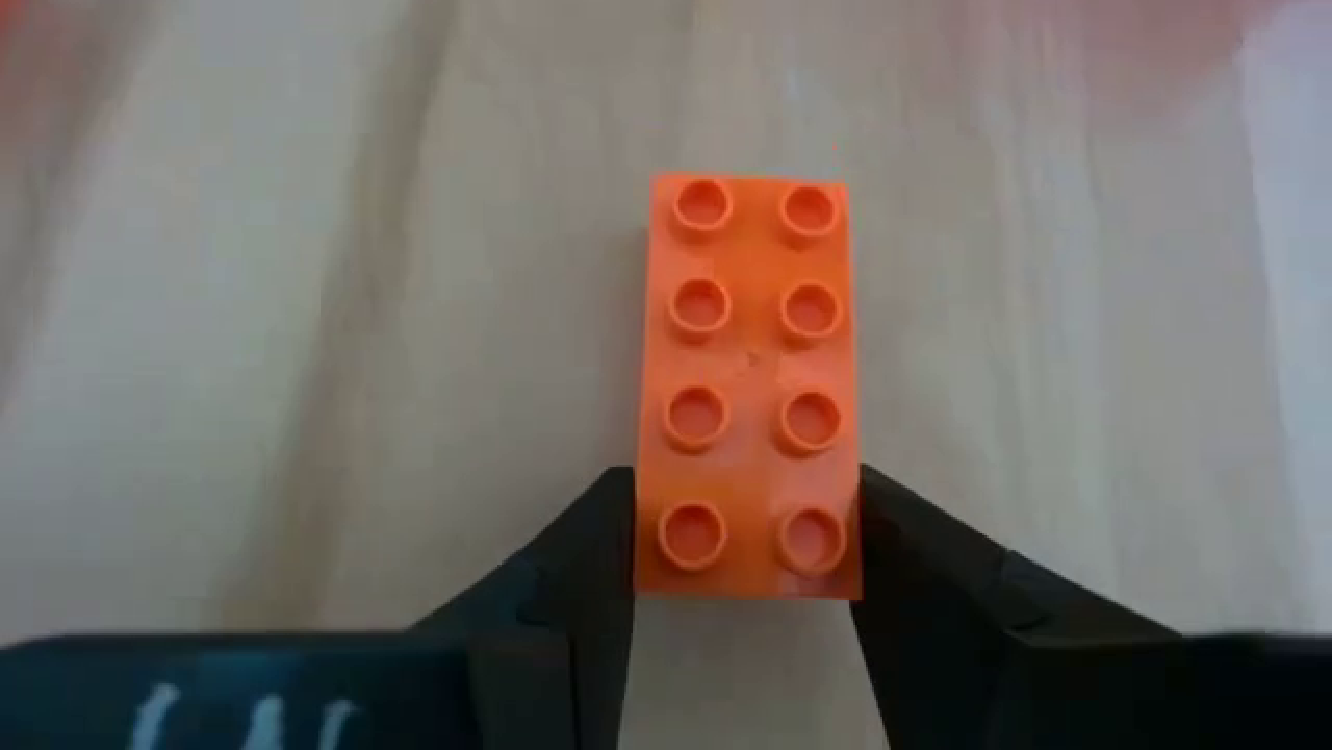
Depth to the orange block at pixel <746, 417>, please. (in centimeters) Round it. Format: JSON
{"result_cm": 9}
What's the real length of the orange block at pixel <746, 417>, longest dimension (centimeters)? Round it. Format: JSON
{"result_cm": 5}
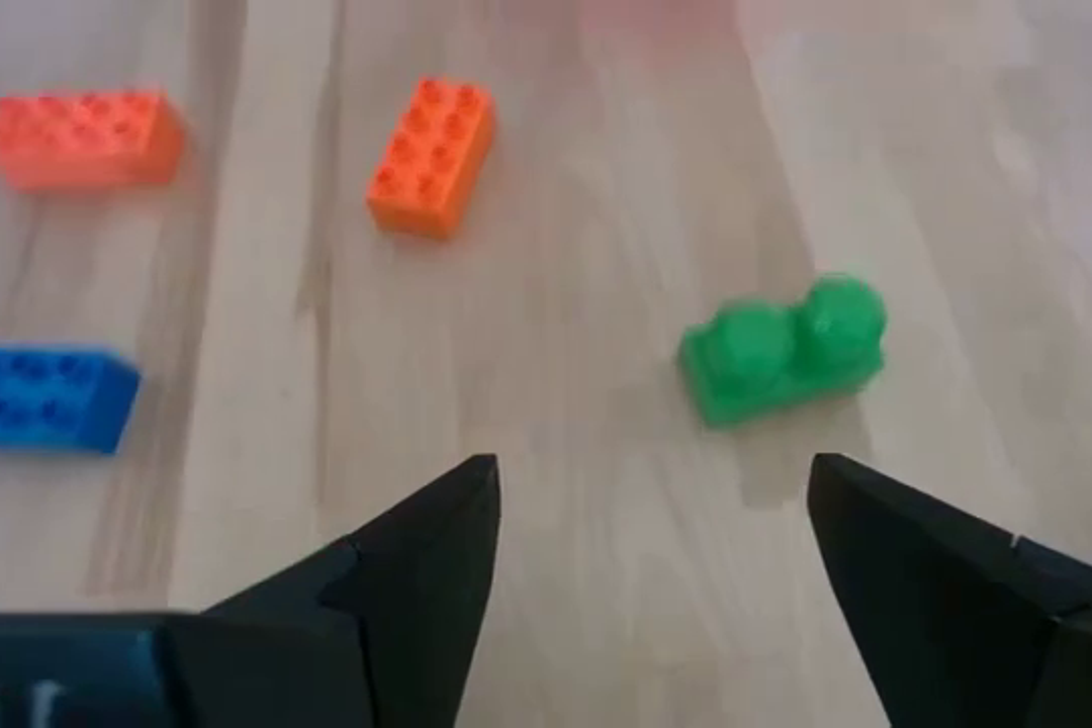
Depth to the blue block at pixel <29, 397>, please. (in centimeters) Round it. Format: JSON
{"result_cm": 21}
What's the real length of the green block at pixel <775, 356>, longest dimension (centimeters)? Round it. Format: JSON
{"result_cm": 6}
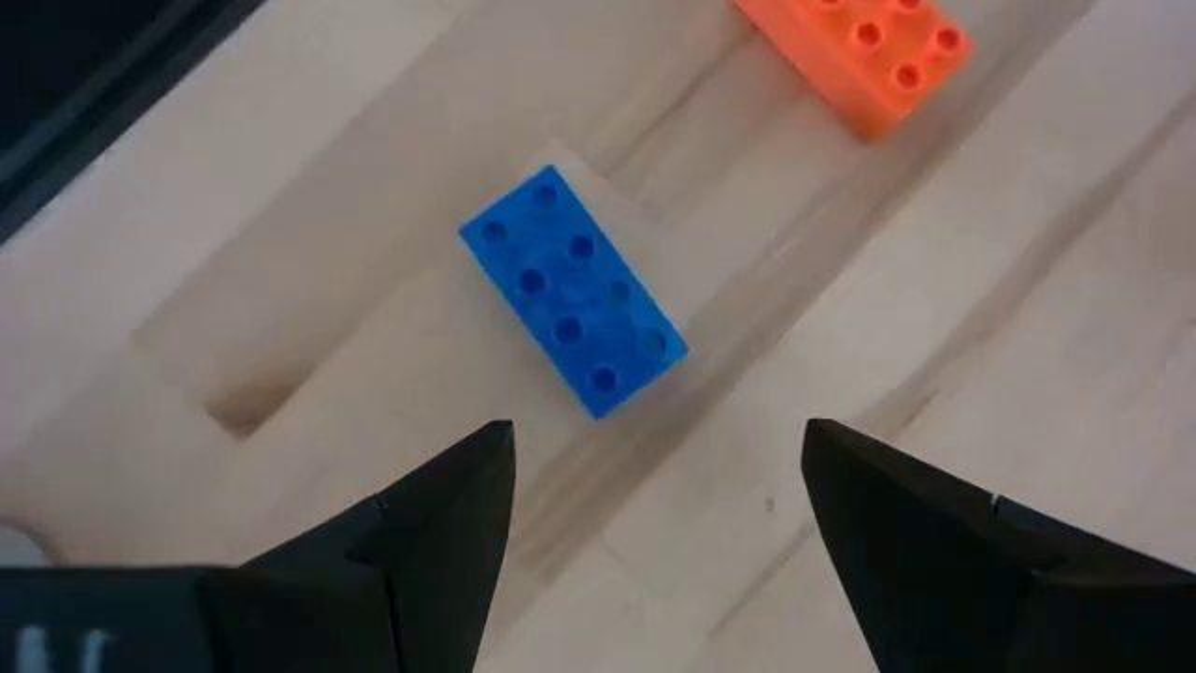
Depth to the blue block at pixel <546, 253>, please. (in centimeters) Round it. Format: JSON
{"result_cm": 16}
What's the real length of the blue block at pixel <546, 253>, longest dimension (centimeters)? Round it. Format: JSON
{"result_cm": 6}
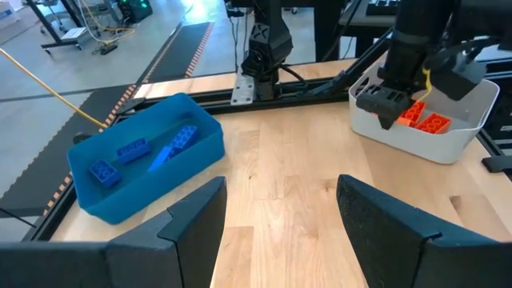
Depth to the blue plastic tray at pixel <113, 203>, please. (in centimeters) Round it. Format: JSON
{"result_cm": 39}
